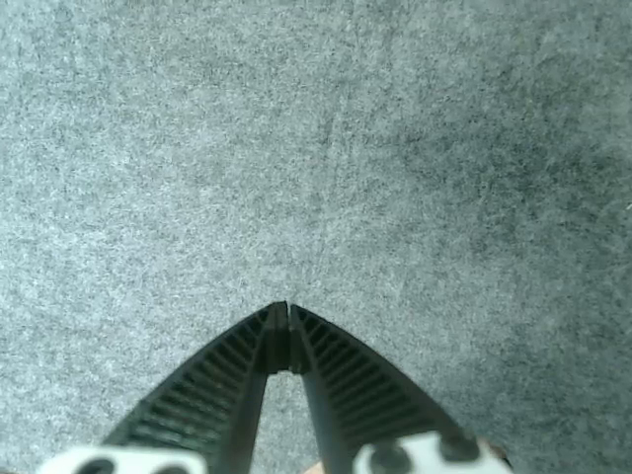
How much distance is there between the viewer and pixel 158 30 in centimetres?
23.2

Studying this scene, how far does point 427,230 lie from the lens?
229 mm

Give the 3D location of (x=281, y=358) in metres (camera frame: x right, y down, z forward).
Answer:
(-0.009, 0.032, 0.118)

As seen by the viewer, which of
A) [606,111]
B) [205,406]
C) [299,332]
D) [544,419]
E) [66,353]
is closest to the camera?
[205,406]

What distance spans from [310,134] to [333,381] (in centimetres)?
15.9

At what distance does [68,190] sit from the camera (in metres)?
0.249

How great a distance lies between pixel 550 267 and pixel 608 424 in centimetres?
9.0

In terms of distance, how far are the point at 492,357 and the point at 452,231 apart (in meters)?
0.070

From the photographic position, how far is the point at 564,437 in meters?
0.235

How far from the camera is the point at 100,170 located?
0.805 ft

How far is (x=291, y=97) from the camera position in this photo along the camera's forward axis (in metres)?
0.228

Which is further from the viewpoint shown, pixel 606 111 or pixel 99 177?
pixel 99 177

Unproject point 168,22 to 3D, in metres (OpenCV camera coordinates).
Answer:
(-0.075, -0.111, 0.231)

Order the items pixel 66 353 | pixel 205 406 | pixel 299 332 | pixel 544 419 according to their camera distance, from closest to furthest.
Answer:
pixel 205 406 < pixel 299 332 < pixel 544 419 < pixel 66 353

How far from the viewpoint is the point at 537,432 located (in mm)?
236

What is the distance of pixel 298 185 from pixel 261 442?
147mm

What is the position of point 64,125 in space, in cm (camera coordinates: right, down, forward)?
(-13.6, -6.1, 24.4)

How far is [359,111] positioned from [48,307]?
0.208 metres

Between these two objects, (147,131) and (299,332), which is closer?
(299,332)

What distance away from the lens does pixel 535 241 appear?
225 mm

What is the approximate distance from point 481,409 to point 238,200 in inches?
6.68

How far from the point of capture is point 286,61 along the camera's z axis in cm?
22.6

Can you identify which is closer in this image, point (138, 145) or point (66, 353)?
point (138, 145)
